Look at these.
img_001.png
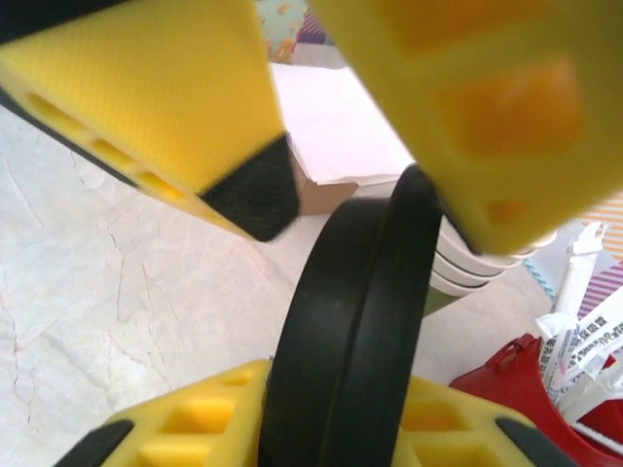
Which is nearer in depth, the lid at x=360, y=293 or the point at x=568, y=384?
the lid at x=360, y=293
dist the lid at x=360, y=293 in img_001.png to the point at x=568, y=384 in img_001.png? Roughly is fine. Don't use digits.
two hundred thirty-three millimetres
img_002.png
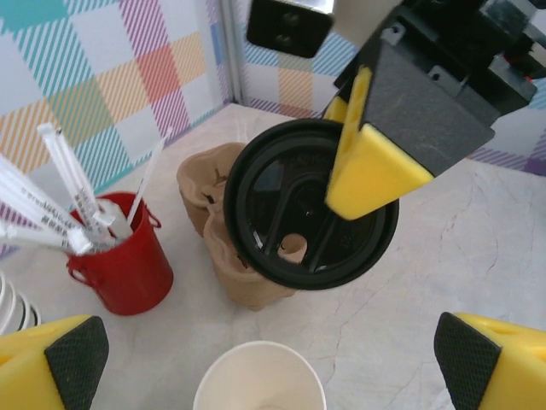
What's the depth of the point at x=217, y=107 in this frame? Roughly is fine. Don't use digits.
eight hundred thirty-eight millimetres
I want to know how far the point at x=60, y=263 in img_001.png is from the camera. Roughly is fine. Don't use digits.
three hundred fifteen millimetres
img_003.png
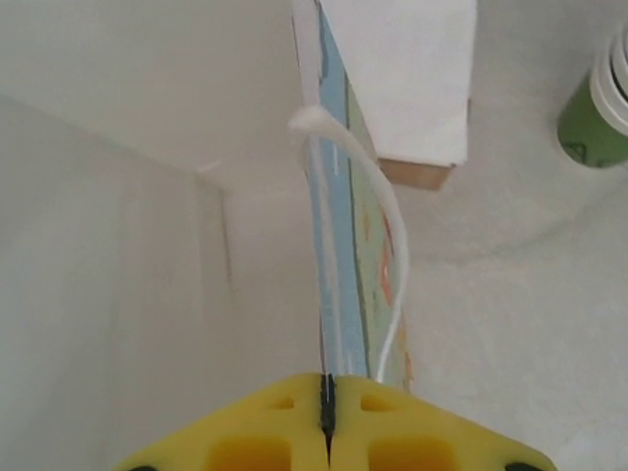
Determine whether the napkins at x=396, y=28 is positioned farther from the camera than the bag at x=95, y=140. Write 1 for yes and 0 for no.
1
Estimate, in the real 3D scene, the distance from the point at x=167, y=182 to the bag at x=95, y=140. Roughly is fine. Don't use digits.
fifty-nine millimetres
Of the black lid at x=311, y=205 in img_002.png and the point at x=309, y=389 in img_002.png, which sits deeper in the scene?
the point at x=309, y=389 in img_002.png
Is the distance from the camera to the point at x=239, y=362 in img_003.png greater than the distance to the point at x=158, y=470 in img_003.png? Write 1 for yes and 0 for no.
1
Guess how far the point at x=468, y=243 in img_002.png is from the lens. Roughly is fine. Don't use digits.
four hundred forty-seven millimetres
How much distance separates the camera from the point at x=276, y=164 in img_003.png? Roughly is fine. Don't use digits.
three hundred sixty-seven millimetres
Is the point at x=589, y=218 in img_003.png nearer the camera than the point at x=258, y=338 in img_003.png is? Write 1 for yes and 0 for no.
0
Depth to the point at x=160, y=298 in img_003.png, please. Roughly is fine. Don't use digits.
three hundred twenty-three millimetres
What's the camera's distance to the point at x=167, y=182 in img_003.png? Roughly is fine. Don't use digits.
three hundred forty-seven millimetres
